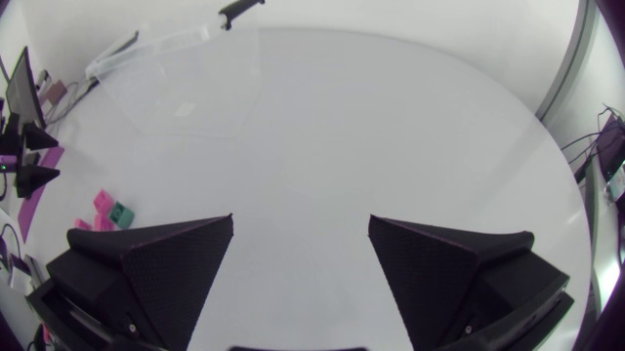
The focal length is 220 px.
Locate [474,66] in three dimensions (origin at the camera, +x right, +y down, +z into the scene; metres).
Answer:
(0.543, -0.312, 0.501)

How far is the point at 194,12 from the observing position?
0.956 feet

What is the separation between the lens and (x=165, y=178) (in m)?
0.28

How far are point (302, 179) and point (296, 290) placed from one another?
0.13 metres

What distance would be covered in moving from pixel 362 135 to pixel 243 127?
179 millimetres

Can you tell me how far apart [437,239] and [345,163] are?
23.1 centimetres

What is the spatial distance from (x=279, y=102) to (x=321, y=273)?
271 millimetres

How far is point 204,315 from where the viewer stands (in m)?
0.18

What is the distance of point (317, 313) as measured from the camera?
179 mm

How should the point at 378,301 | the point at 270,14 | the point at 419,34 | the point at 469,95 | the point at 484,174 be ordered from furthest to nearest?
the point at 270,14 > the point at 419,34 > the point at 469,95 > the point at 484,174 > the point at 378,301

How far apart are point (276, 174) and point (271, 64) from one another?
28.6cm

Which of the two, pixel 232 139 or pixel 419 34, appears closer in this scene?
pixel 232 139

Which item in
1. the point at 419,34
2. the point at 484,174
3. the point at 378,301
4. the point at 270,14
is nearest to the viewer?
the point at 378,301

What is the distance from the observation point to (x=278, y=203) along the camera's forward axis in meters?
0.25

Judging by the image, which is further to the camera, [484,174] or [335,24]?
[335,24]

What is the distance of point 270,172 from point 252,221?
0.07 metres

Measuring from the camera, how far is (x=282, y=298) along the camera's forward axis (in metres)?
0.19

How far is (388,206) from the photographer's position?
242mm

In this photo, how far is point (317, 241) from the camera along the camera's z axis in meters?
0.22

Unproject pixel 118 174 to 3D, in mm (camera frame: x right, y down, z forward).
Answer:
(-331, 17, 296)

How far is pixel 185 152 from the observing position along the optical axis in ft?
1.02

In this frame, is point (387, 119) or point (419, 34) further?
point (419, 34)

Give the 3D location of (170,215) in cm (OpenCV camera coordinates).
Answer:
(-17.4, 6.8, 24.8)
